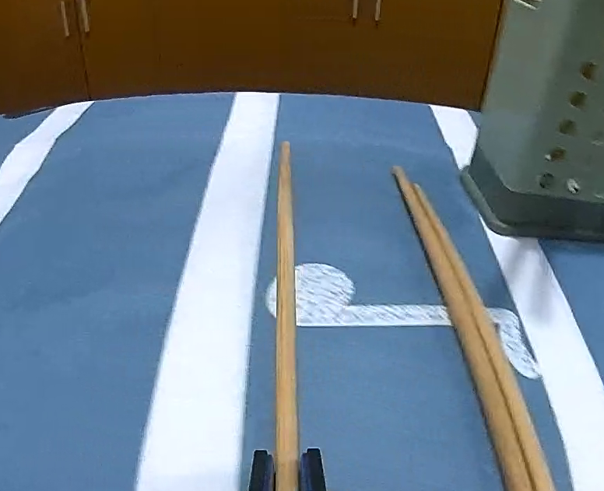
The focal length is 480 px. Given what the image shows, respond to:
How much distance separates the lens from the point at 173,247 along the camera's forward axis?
196 mm

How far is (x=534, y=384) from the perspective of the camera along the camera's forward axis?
15.1 centimetres

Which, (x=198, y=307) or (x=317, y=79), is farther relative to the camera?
(x=317, y=79)

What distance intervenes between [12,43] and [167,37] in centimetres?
45.9

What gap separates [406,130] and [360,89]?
112.1 centimetres

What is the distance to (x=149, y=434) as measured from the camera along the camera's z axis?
0.13 meters

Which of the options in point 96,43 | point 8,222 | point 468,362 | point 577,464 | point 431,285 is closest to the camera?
point 577,464

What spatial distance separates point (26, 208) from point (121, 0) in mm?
1148

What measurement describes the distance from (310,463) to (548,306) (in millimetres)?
131

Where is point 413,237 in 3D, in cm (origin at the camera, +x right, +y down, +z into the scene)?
(4.9, -0.4, 20.9)

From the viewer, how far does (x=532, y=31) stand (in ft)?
0.56

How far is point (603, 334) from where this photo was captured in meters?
0.17

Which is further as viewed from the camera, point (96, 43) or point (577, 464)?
point (96, 43)

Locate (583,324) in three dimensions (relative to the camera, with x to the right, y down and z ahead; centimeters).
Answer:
(11.9, 2.8, 17.6)

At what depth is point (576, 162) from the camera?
0.638ft

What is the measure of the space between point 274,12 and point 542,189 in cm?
116.2

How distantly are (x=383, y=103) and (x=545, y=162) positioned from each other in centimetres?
15.1

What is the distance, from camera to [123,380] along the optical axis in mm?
144

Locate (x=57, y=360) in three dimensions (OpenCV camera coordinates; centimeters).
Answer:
(-8.5, 3.7, 14.8)

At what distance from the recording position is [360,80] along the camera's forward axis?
1324 mm

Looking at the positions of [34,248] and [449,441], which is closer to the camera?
[449,441]

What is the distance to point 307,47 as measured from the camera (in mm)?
1253

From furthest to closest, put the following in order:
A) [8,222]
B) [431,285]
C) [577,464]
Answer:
1. [8,222]
2. [431,285]
3. [577,464]
